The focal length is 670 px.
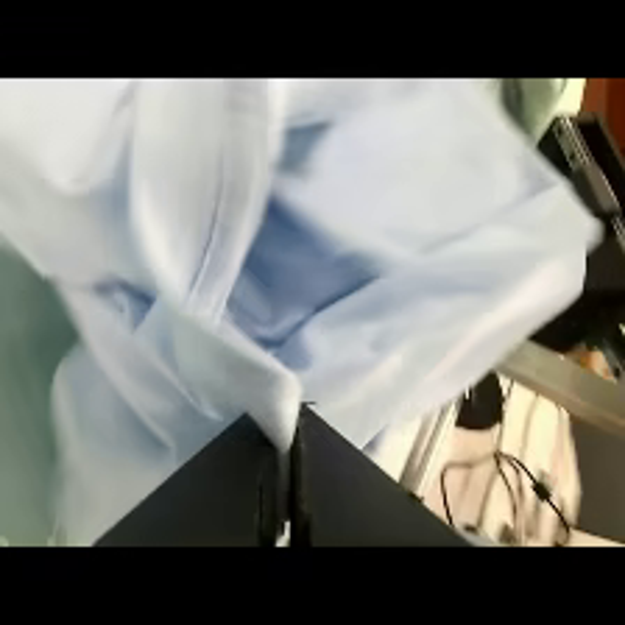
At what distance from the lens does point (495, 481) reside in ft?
2.56

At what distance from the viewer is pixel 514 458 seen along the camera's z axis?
2.676ft

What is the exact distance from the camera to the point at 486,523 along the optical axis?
2.493 feet

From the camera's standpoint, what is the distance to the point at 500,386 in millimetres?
780

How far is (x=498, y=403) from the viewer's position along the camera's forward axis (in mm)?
781

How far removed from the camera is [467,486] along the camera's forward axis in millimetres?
729

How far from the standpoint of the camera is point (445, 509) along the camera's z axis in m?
0.69

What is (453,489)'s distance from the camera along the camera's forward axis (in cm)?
69.6
